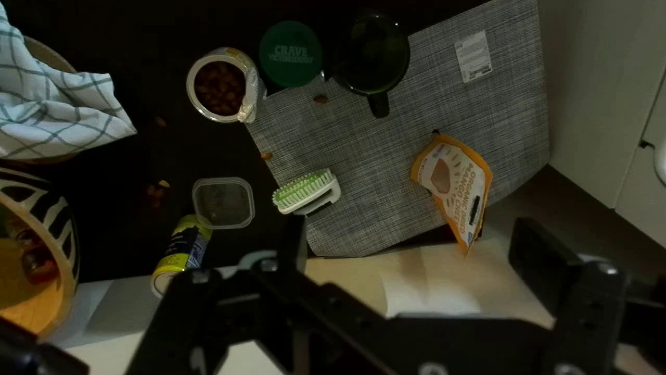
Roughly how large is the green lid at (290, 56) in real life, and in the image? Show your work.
Physical span ≈ 8.4 cm
Edges: (290, 21), (290, 86)
Apparent span = 86 - 21 = 65 px
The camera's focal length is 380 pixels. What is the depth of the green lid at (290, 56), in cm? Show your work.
Distance from the camera = focal length * physical span / apparent span = 380 * 8.4 / 65 = 49.1 cm
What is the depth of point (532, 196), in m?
0.702
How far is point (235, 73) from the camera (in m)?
0.490
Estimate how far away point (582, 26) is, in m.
0.515
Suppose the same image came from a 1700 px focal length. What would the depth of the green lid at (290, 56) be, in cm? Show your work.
Distance from the camera = focal length * physical span / apparent span = 1700 * 8.4 / 65 = 219.7 cm
